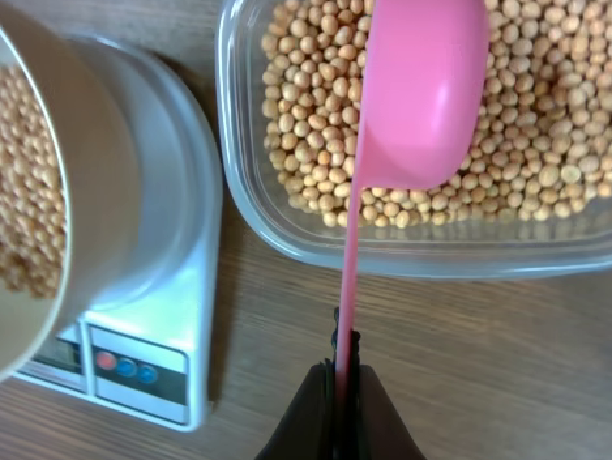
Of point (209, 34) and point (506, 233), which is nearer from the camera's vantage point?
point (506, 233)

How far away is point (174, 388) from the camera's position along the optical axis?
25.4 centimetres

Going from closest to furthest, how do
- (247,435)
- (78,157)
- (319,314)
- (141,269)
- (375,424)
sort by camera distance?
(375,424) → (78,157) → (141,269) → (319,314) → (247,435)

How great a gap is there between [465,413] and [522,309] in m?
0.07

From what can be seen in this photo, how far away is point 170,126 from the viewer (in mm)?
204

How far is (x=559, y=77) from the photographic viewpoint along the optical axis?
150 mm

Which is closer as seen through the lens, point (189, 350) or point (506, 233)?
point (506, 233)

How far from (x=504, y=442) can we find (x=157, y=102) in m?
0.25

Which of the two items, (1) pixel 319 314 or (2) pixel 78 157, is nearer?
(2) pixel 78 157

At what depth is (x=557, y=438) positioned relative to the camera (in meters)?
0.21

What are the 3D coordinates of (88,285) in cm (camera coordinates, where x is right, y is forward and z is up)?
(-8.1, 16.6, -2.1)

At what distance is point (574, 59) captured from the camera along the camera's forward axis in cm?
14.7

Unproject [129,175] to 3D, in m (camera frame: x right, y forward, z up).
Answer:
(-0.073, 0.182, 0.023)

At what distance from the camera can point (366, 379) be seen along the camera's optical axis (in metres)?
0.08

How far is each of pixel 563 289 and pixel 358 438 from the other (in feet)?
0.58

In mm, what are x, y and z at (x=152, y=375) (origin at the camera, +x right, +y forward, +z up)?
(-90, 257, -86)

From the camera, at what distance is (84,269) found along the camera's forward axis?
6.21 inches

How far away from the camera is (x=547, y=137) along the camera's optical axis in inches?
6.04

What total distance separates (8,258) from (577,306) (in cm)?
28.8

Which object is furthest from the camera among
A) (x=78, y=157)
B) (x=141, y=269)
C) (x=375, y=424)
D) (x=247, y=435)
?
(x=247, y=435)

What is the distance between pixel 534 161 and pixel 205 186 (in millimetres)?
152

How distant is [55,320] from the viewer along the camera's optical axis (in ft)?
0.51

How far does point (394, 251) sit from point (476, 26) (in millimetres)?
79
